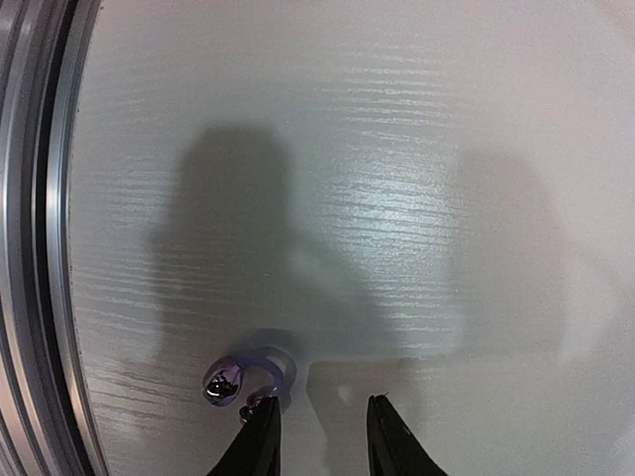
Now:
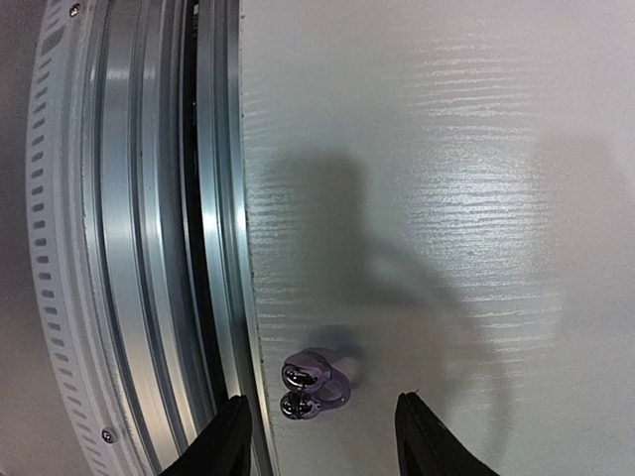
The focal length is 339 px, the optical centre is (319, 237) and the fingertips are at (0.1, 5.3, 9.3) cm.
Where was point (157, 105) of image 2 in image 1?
[23, 65]
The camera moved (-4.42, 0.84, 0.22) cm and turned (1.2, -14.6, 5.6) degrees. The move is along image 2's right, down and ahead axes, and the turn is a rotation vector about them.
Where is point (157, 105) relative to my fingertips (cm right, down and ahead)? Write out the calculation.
Match in image 1: (23, 65)
Lens distortion: too large to triangulate
Estimated depth: about 13.8 cm
Right of the camera: about -7.6 cm
Down from the camera: about -6.1 cm
From the fingertips = (right, down, depth) - fingertips = (-7.6, -6.1, 13.8) - (0.1, 5.3, 9.3) = (-7.7, -11.4, 4.5) cm
Is that point where the fingertips would close? no
